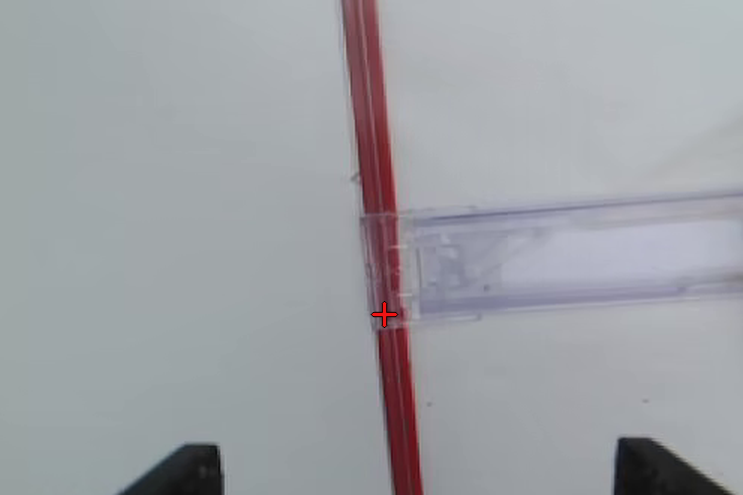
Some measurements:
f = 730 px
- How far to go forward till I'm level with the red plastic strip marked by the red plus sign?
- About 131 mm, forward only.
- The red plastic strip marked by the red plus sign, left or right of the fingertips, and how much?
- Just about 10 mm to the left.
